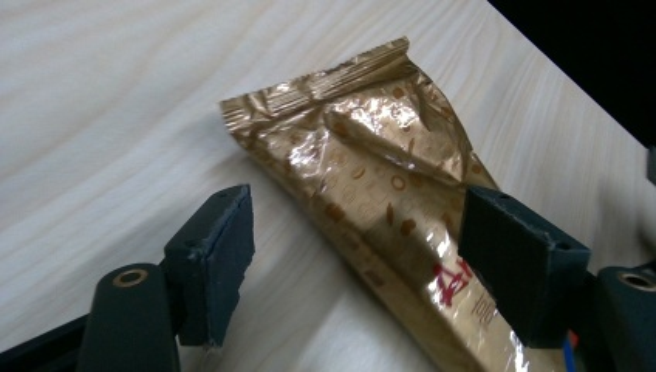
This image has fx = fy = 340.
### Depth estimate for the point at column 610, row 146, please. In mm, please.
Depth: 261 millimeters.

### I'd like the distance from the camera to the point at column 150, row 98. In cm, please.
Around 12.6 centimeters.

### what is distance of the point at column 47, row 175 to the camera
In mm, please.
102 millimeters or so.

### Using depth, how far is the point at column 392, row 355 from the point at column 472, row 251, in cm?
Close to 5.5 centimeters.

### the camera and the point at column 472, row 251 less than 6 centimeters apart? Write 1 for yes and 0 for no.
0

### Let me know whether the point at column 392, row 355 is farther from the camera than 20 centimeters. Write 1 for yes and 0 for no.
0

